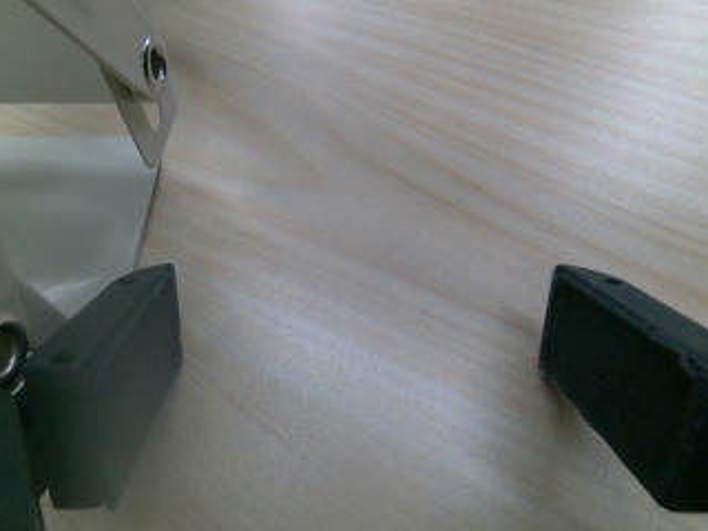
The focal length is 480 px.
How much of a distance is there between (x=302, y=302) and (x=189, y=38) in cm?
10.3

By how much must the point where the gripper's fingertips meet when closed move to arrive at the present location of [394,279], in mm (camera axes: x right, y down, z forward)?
(9, -3, 4)

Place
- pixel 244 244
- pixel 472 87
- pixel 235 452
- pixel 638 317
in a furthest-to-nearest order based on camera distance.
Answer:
pixel 472 87, pixel 244 244, pixel 235 452, pixel 638 317

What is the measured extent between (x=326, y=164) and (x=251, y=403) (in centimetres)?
6.7

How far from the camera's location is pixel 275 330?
0.355 feet

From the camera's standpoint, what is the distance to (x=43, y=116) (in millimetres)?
135

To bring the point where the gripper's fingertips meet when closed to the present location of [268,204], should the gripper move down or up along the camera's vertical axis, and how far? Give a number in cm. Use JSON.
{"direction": "up", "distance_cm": 2.2}

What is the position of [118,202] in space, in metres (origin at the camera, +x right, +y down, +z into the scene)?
(-0.062, -0.017, 0.121)

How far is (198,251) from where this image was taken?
0.117m

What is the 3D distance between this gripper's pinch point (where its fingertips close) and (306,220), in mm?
24

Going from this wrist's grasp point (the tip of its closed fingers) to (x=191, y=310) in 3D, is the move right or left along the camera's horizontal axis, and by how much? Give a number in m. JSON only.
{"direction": "left", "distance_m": 0.038}

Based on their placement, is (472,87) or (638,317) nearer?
(638,317)

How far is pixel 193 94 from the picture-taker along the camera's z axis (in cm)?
14.2

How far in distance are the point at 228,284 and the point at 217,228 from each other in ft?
0.053

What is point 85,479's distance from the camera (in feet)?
0.190

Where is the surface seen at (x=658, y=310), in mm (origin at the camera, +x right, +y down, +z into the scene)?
(45, 7, 75)

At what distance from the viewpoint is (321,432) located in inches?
3.87

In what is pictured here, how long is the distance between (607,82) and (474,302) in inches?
3.55

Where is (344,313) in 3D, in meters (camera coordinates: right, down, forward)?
(-0.003, 0.011, 0.111)

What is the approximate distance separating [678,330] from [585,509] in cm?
4.6

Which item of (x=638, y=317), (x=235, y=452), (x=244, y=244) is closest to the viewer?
(x=638, y=317)

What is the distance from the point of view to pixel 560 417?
103 millimetres

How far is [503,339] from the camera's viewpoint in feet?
0.363

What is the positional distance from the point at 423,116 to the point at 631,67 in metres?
0.071

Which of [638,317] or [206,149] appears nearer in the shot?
[638,317]

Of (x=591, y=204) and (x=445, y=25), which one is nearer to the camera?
(x=591, y=204)

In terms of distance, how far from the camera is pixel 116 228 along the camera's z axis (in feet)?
0.386
